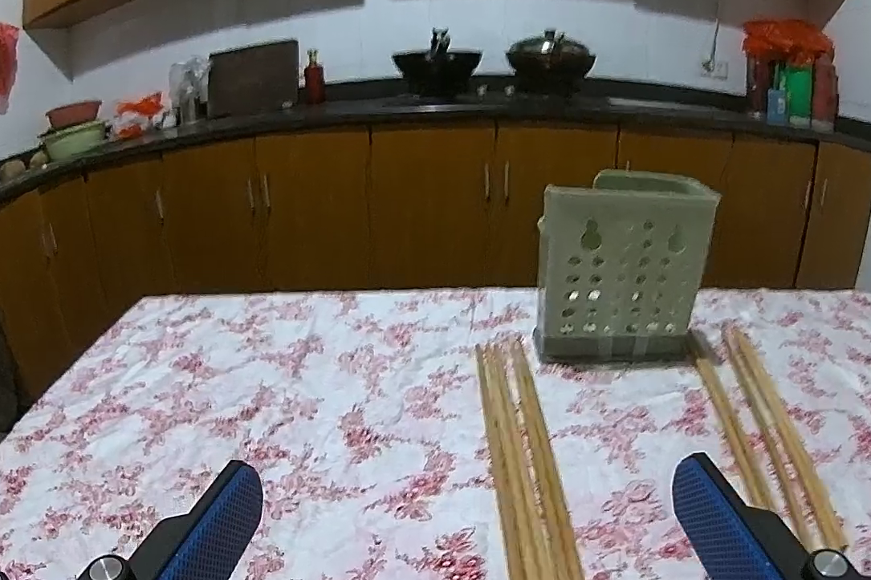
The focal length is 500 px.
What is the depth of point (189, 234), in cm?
152.5
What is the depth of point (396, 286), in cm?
163.4
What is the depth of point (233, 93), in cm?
175.9
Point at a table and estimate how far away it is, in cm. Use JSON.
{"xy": [326, 409], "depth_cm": 34.4}
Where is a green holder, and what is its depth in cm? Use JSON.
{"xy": [623, 281], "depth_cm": 36.5}
